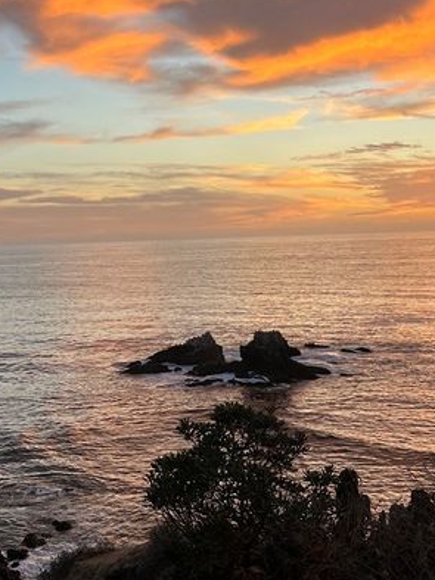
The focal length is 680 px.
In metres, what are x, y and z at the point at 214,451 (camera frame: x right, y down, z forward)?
(-0.08, 3.87, 16.32)

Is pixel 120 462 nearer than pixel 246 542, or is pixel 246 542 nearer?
pixel 246 542

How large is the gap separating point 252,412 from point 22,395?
47.0m

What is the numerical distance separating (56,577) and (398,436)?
1061 inches

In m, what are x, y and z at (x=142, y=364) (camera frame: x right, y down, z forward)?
(-7.75, 7.71, 69.67)

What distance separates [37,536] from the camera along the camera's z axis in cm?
3141

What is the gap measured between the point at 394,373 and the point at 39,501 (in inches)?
1518

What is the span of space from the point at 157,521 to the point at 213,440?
16.6 m

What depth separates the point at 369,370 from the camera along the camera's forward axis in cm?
6579

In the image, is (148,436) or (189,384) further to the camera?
(189,384)

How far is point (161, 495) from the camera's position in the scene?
1600cm

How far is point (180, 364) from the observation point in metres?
69.4

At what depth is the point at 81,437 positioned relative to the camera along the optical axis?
47.3 meters

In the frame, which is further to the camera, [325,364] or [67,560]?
[325,364]

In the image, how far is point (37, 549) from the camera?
99.1 feet

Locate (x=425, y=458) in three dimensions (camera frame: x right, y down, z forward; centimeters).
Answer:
(1182, 968, 3993)

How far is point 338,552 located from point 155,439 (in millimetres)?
32122

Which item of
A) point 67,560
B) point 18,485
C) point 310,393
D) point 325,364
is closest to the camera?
point 67,560

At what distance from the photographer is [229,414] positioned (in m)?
17.3

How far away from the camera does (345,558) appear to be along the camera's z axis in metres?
14.9

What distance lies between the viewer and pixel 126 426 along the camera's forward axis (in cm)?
4943

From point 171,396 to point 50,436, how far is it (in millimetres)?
12355

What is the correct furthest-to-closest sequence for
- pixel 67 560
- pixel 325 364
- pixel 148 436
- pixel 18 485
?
pixel 325 364 > pixel 148 436 > pixel 18 485 > pixel 67 560
